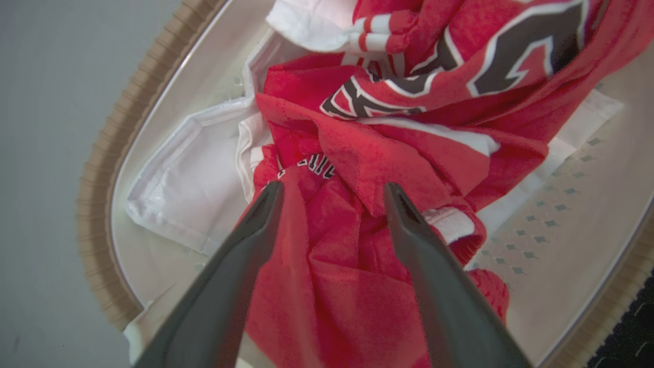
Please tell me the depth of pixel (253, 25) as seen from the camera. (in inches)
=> 5.1 inches
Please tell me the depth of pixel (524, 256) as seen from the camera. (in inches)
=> 6.3 inches
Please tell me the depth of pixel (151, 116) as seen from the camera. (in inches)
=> 4.5 inches
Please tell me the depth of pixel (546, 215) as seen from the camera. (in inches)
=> 6.5 inches
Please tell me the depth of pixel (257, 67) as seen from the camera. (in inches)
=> 5.7 inches
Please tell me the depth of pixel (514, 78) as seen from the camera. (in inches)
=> 3.9 inches
